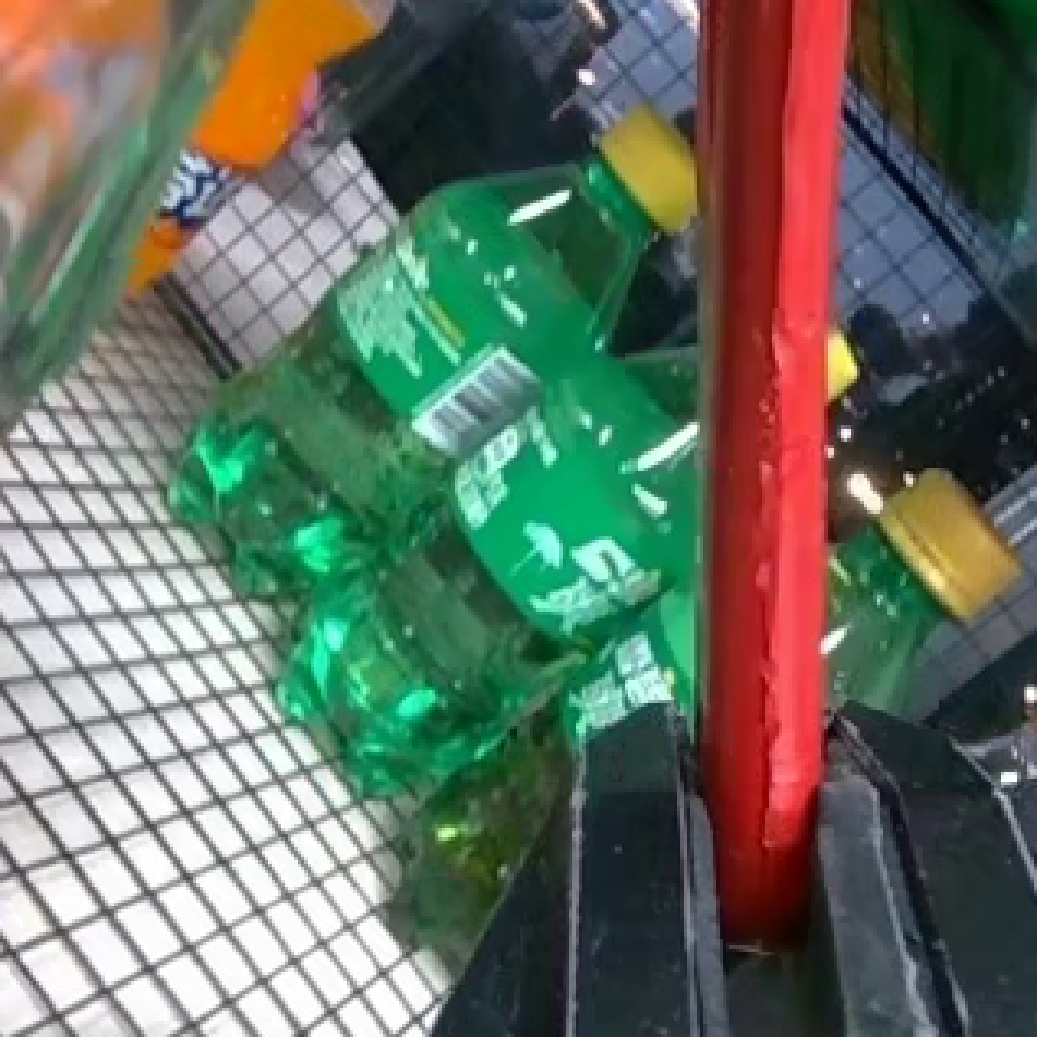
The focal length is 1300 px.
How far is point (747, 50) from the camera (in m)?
0.072
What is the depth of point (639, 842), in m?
0.074
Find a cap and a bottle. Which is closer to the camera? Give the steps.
Cap: pixel (933, 525), depth ≈ 27.4 cm
Bottle: pixel (498, 282), depth ≈ 31.1 cm
Depths: 27.4 < 31.1
Closer to the camera: cap
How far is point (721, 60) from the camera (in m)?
0.073
